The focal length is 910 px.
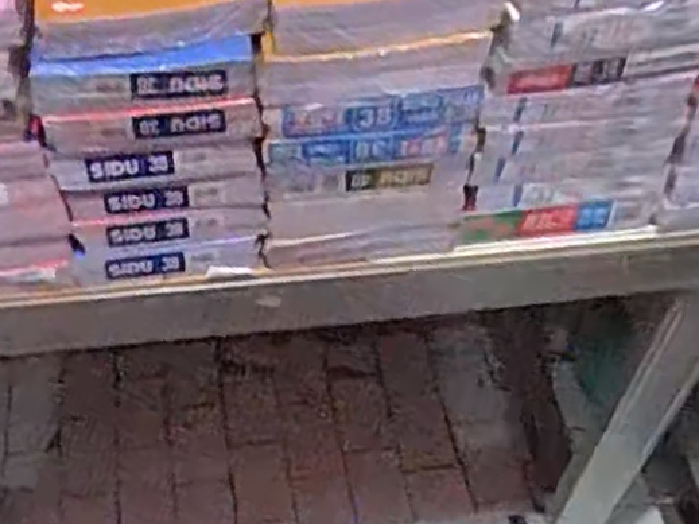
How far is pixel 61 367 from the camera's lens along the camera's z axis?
5.069 ft

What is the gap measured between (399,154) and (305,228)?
0.105m

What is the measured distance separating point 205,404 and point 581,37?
106.5cm

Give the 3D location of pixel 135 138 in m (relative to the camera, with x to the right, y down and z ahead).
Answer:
(-0.164, -0.095, 0.687)

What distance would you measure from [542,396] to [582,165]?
0.807m

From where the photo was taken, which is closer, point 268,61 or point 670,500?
point 268,61

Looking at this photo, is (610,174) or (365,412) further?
(365,412)

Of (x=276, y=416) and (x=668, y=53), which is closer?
(x=668, y=53)

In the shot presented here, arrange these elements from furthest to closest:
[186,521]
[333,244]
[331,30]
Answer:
[186,521]
[333,244]
[331,30]

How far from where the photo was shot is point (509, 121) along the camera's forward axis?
0.735 metres

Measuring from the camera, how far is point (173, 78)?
657mm

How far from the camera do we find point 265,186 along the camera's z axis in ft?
2.427

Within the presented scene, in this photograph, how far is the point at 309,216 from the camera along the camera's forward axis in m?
0.766

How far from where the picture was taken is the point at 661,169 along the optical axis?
2.629 ft

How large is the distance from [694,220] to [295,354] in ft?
2.956

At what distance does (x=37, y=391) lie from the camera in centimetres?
154.3

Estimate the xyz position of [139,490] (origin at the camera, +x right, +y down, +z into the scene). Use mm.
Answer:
(-354, 387, 1495)

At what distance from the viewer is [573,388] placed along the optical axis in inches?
58.81

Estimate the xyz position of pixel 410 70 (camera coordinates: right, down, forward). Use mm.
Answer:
(42, -138, 683)

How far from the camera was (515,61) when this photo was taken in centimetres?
69.6

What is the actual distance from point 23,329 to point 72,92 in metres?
0.945

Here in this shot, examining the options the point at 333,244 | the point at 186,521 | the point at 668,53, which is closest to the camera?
the point at 668,53

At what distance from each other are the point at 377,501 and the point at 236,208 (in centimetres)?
89.2
